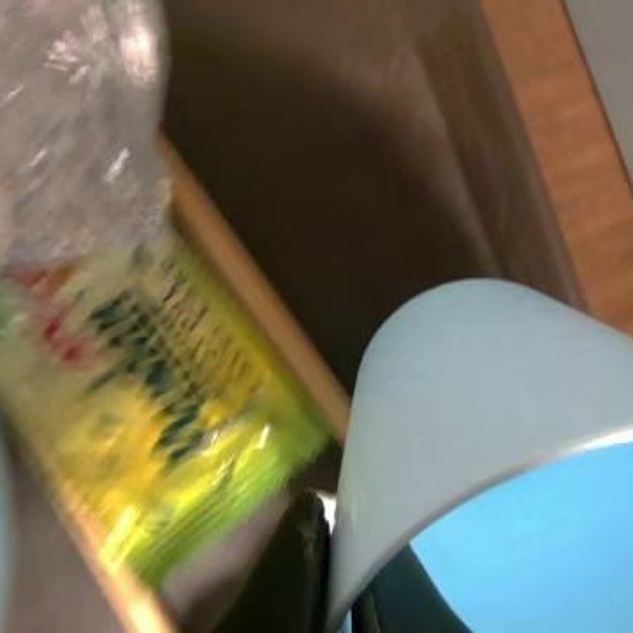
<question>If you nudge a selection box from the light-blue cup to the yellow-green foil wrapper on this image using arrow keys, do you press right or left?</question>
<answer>Left.</answer>
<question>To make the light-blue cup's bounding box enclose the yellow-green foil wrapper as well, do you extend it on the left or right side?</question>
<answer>Left.</answer>
